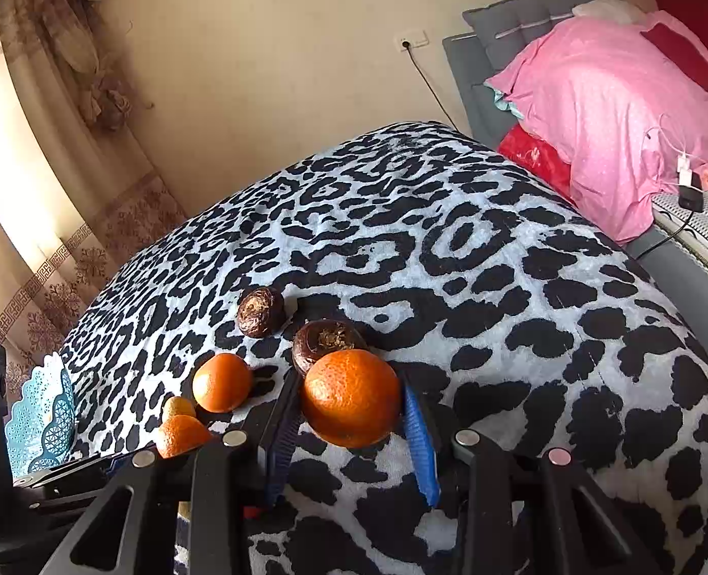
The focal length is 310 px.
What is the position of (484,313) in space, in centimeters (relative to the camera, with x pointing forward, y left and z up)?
(16.6, -7.4, -1.4)

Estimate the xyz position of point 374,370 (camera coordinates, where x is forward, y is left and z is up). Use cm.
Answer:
(10.7, -0.7, -2.9)

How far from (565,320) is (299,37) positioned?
5.586 feet

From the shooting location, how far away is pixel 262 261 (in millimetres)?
300

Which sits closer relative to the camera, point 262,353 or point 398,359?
point 398,359

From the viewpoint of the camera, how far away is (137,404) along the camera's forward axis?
0.226 meters

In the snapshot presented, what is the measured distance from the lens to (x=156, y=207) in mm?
1432

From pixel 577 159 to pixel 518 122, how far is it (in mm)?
527

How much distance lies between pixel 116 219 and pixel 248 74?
963 millimetres

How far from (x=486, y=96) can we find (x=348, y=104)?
0.703 metres

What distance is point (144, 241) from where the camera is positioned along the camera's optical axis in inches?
49.62

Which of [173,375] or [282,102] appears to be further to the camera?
[282,102]

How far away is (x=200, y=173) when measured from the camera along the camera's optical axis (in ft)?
5.020

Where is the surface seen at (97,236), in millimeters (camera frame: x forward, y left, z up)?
(946, 1040, 220)

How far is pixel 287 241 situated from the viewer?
0.308 m

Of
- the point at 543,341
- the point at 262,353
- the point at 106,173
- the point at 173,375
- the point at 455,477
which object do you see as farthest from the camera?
the point at 106,173

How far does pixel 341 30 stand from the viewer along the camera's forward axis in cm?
119.1

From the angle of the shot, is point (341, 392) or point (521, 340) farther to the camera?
point (521, 340)

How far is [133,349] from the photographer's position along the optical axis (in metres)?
0.296

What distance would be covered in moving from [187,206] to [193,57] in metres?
0.883

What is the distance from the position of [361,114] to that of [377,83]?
19.6cm

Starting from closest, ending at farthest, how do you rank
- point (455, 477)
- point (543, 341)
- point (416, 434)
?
point (455, 477) → point (416, 434) → point (543, 341)

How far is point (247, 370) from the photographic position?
186 mm
